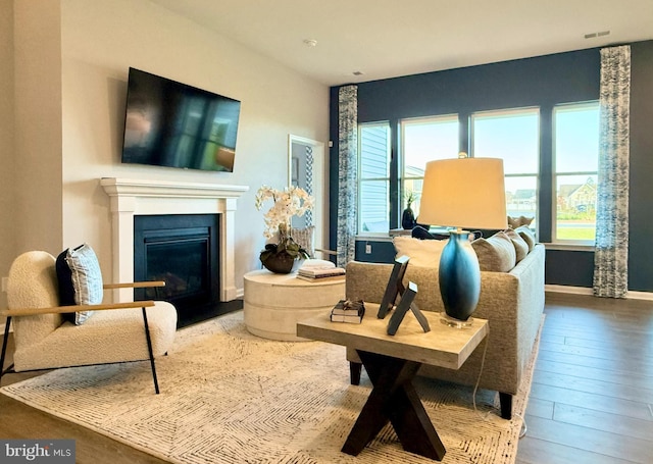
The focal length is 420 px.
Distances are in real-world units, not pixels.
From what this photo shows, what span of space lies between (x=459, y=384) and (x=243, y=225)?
3.29m

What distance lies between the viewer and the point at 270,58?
538 cm

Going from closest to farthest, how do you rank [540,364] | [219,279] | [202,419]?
[202,419] < [540,364] < [219,279]

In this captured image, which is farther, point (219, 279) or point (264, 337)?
point (219, 279)

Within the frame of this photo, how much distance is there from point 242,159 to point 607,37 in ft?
14.3

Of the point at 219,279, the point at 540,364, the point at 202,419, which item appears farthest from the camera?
the point at 219,279

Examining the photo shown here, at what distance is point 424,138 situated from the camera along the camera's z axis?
6246 mm

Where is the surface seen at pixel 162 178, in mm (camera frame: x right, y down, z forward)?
(-1575, -510, 4027)

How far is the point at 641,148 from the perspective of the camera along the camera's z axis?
4.85 m

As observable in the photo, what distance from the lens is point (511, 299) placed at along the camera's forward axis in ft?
6.77

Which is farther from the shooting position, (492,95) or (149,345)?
(492,95)

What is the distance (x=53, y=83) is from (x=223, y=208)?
1.93 m

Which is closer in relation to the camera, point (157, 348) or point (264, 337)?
point (157, 348)

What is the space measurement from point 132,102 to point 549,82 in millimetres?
4871

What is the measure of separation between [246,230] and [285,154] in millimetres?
1285

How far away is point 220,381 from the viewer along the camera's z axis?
8.25ft

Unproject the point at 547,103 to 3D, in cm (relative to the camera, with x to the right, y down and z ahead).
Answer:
(281, -163, 532)

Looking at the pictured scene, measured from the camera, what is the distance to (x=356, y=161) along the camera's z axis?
661 centimetres

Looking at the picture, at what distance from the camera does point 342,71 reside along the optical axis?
19.6ft

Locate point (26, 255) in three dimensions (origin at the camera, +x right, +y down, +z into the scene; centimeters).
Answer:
(-169, 13, 235)

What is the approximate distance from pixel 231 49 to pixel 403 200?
10.5ft

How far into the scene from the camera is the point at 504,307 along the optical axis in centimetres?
208

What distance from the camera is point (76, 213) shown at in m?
3.30
